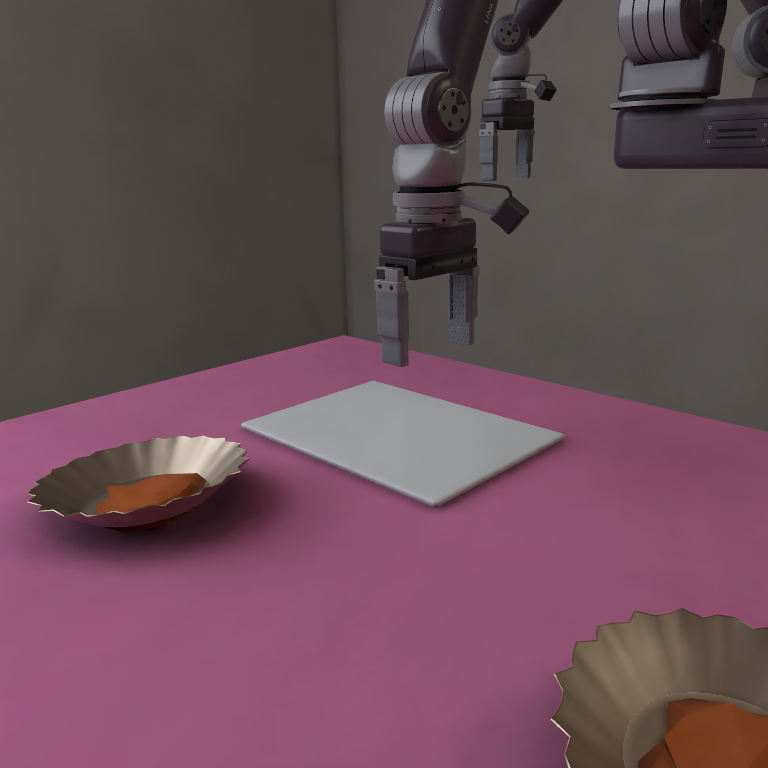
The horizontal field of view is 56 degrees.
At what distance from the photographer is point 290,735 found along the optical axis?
39.3cm

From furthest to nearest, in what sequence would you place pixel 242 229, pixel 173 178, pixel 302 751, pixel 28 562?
pixel 242 229 → pixel 173 178 → pixel 28 562 → pixel 302 751

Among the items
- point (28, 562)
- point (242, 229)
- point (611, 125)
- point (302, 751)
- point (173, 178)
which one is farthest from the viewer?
point (242, 229)

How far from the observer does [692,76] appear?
87.6cm

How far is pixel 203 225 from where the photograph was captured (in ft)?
9.430

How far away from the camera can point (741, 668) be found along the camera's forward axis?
0.408 metres

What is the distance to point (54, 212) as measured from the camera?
8.059 ft

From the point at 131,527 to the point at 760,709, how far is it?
0.476 metres

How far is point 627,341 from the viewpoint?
8.301 ft

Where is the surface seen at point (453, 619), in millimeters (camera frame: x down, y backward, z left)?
(161, -488, -47)

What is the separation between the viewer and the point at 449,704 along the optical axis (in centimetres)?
41.3

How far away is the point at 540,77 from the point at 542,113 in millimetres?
121

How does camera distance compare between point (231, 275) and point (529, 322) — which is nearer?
point (529, 322)

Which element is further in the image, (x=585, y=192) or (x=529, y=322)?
(x=529, y=322)

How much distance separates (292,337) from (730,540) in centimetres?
285.1

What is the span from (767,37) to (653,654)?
1.061 metres

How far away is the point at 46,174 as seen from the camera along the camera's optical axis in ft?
7.918

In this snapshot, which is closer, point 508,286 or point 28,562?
point 28,562

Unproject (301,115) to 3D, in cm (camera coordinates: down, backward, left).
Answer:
(-116.5, -310.7, 35.8)

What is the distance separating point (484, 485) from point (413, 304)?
101.15 inches

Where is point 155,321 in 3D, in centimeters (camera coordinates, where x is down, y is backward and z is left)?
(-24.5, -280.8, 89.6)

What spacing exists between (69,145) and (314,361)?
1.829m

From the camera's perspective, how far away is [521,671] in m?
0.438
